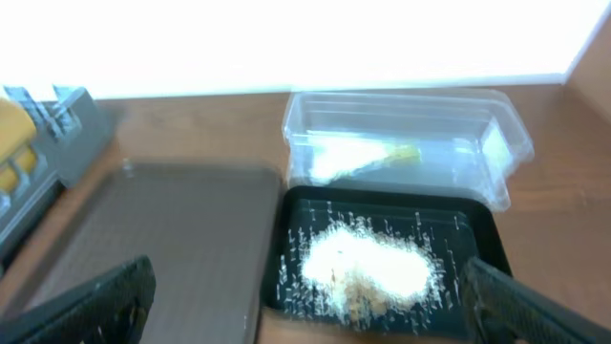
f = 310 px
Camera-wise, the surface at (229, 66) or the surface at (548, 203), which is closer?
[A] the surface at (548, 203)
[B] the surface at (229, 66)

A

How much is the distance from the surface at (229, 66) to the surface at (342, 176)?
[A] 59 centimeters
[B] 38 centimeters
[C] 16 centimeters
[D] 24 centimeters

B

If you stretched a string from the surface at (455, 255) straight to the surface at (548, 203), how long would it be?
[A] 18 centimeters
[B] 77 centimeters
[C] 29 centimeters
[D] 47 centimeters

A

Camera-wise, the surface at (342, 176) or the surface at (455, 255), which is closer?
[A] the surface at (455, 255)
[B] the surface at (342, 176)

A

